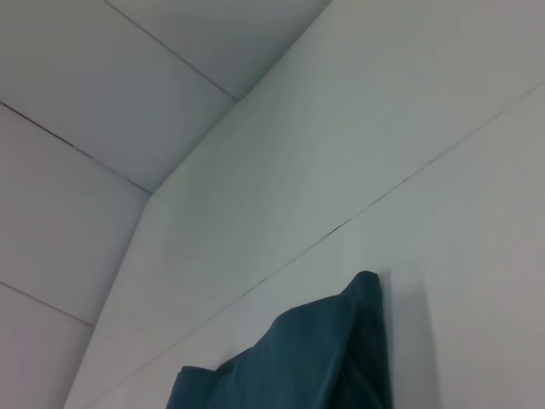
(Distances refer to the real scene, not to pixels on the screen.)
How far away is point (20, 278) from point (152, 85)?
455mm

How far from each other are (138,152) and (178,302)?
0.562 metres

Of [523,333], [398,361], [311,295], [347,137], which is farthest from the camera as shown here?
[347,137]

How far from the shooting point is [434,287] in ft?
1.123

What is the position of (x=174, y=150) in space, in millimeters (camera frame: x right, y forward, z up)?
(-235, 1180, 128)

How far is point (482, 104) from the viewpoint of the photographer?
0.410m

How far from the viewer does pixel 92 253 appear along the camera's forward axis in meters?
1.111

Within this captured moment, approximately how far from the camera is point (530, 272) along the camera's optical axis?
29.2cm

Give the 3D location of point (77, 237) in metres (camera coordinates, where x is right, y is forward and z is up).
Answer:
(-0.427, 1.106, -0.066)

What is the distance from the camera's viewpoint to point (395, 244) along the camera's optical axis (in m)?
0.400

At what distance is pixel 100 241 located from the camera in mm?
1138

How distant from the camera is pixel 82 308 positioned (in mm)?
1040

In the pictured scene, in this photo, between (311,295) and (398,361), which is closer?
(398,361)

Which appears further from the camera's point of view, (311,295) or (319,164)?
(319,164)

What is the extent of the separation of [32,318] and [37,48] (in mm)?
520

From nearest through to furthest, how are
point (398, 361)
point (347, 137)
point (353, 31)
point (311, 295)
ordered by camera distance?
point (398, 361), point (311, 295), point (347, 137), point (353, 31)

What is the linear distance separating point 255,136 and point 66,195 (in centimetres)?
51.5

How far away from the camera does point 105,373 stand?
81.3 cm

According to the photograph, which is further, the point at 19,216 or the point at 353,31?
the point at 19,216

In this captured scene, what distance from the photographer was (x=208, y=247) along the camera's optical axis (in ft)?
2.450

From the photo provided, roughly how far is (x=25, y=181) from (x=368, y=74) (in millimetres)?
795

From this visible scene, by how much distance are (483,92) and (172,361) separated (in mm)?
453

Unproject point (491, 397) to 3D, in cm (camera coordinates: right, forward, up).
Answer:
(11.0, 26.8, -9.8)
